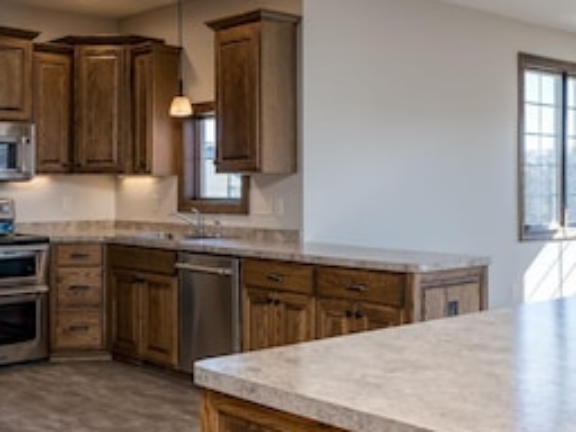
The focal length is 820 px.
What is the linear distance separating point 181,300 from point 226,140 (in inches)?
42.8

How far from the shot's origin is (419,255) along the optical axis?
14.7 ft

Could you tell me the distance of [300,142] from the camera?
210 inches

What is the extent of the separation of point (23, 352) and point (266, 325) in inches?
75.3

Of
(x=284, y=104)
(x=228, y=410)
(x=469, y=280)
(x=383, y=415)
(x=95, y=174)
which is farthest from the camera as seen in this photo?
(x=95, y=174)

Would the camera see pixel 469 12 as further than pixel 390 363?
Yes

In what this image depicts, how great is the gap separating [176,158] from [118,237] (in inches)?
31.2

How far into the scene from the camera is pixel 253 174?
556 centimetres

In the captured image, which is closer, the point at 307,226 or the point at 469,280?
the point at 469,280

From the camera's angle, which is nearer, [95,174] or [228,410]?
[228,410]

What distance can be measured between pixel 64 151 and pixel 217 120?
58.6 inches

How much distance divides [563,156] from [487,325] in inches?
229

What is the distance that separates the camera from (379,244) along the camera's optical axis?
5.87 m

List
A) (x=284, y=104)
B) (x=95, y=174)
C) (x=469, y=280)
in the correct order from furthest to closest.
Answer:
(x=95, y=174) → (x=284, y=104) → (x=469, y=280)

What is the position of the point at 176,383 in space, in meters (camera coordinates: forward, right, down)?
(5.31, -0.72, 1.08)

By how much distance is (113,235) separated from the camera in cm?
614

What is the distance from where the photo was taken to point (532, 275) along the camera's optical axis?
285 inches

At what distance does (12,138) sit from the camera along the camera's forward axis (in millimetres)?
5931

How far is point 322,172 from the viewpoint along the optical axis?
546cm

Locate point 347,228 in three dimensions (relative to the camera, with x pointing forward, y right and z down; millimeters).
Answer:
(5654, 399, 81)

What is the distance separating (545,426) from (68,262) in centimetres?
488

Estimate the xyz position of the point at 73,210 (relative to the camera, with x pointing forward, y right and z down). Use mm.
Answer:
(6684, -1769, -48)

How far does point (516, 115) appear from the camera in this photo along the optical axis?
7073 millimetres
